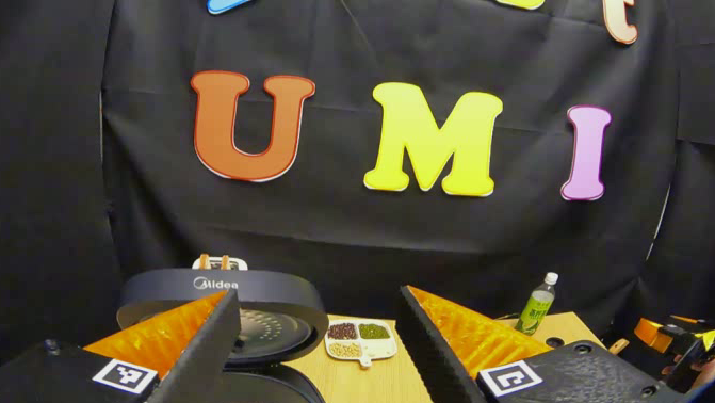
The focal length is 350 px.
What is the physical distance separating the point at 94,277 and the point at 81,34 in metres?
0.74

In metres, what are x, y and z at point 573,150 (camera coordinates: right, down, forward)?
(0.574, -0.125, 0.758)

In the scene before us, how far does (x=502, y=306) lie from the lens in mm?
864

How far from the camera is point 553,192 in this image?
0.79 metres

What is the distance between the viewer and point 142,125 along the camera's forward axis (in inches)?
28.76

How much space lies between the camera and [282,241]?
2.727ft

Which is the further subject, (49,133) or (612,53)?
(612,53)

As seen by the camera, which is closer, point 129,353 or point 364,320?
point 129,353

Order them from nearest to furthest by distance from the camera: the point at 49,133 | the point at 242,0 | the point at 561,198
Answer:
the point at 49,133 → the point at 242,0 → the point at 561,198

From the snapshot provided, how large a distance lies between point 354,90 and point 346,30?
17.0 centimetres

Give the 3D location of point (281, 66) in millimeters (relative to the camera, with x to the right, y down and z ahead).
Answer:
(-179, -361, 734)

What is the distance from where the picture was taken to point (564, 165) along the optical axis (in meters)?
0.77

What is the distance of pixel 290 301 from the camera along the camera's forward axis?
0.876ft

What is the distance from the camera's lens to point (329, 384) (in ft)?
1.75

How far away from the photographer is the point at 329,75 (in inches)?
29.40

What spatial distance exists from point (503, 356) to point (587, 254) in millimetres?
915

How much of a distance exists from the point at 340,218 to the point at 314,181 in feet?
0.39

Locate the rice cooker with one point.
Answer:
(249, 381)
